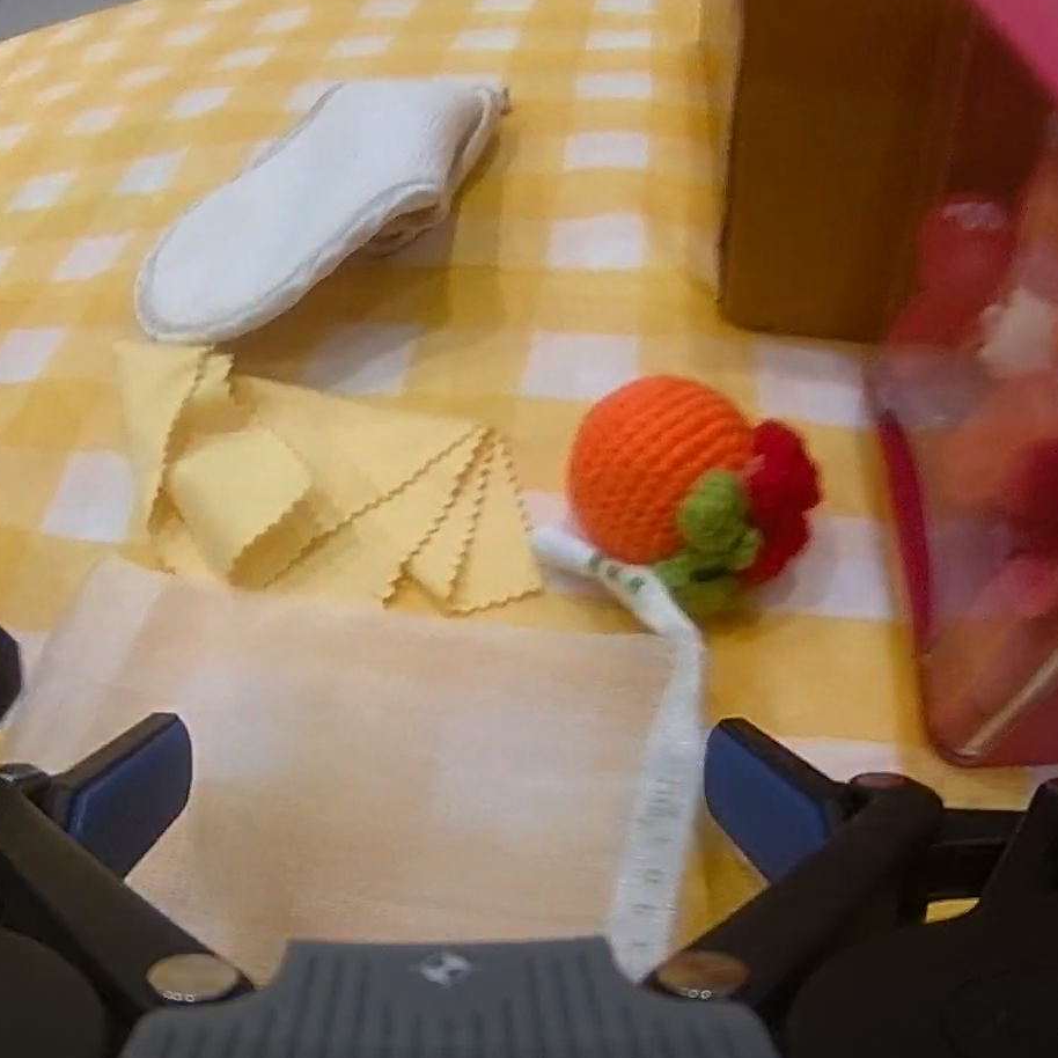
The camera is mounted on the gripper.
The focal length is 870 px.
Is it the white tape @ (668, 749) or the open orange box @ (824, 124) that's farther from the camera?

The open orange box.

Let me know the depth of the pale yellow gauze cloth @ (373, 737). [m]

~0.174 metres.

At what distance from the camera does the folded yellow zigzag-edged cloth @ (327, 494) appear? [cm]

~21.4 centimetres.

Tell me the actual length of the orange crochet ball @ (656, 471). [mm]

~40 millimetres.

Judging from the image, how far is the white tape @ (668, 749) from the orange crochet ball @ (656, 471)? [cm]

~5.3 centimetres.

